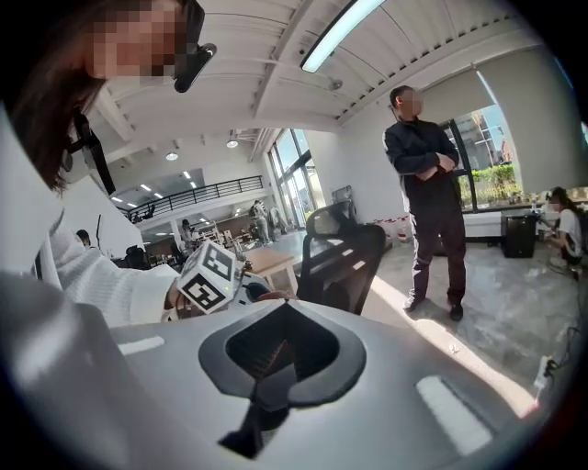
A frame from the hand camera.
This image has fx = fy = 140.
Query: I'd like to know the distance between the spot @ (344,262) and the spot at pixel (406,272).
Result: About 155cm, straight-line.
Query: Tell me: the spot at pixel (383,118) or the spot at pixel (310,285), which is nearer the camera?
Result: It looks like the spot at pixel (310,285) is nearer.
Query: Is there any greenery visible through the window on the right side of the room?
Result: Yes, green plants can be seen outside that window.
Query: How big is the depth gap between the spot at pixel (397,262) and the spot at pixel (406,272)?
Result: Depth difference is 32cm.
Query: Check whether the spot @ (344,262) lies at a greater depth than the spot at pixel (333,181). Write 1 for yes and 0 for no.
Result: 0
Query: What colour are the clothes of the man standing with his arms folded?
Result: His clothes are dark, close to black.
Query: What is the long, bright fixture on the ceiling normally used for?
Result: It is normally used to light the room.
